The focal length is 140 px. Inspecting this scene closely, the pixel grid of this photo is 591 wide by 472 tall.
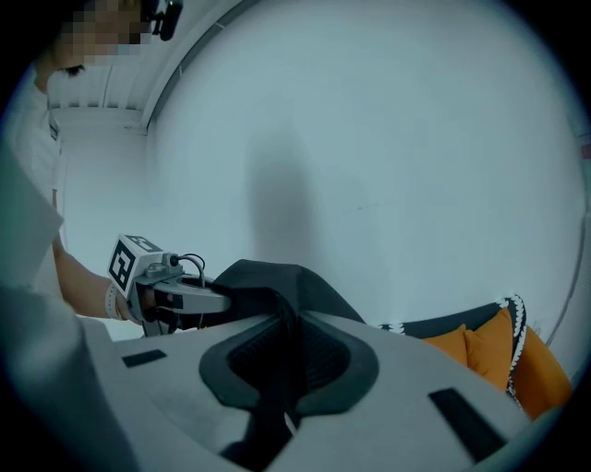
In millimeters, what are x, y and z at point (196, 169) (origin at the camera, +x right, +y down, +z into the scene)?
(-524, -355, 600)

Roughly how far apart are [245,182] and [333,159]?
32.1cm

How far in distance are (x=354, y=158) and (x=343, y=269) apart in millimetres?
308

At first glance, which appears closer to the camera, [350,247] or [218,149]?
[350,247]

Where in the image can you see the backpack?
(272, 280)

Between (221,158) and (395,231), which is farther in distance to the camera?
(221,158)

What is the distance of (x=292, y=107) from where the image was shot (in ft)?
1.124

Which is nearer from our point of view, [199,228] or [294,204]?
[294,204]

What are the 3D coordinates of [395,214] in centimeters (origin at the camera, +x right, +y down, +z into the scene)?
(24.6, -5.5, 30.0)

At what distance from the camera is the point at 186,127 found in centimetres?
59.0

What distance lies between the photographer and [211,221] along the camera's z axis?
2.024 feet

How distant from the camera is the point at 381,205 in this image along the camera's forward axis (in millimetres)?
311

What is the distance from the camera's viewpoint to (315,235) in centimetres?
40.9

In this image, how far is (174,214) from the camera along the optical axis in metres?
0.803

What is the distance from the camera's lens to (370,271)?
0.355 meters

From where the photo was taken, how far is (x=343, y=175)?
337 mm

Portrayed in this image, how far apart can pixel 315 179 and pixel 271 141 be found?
0.669 ft

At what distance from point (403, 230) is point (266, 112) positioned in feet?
1.844
